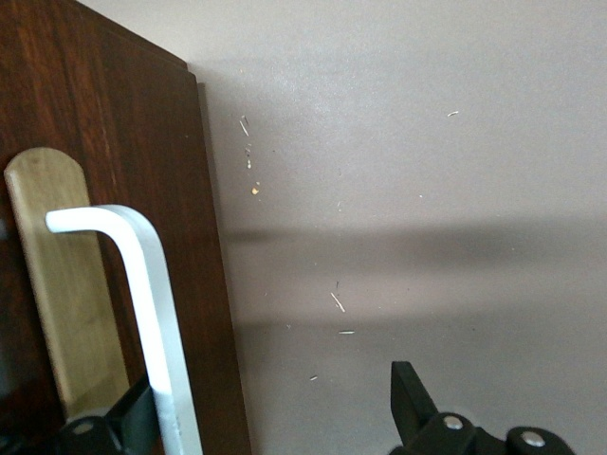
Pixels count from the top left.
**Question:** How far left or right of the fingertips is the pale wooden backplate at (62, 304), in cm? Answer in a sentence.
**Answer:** Centering the tool tip on the pale wooden backplate at (62, 304) calls for a sideways translation of 7 centimeters left.

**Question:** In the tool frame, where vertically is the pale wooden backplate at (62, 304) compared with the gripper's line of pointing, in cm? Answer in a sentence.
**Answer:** The gripper-frame vertical offset from the gripper line to the pale wooden backplate at (62, 304) comes out to 4 centimeters up.

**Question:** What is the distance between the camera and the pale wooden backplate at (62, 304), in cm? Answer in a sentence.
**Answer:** The pale wooden backplate at (62, 304) has a depth from the camera of 13 centimeters.

